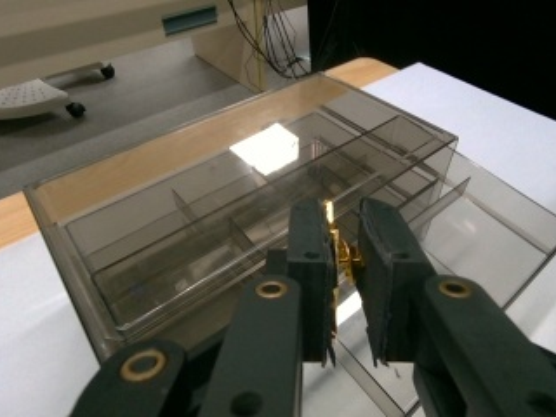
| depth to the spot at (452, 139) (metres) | 0.239 |
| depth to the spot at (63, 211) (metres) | 0.231 |
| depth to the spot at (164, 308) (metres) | 0.161 |
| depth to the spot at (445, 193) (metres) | 0.264 |
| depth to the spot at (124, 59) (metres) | 2.004 |
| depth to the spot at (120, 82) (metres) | 1.831 |
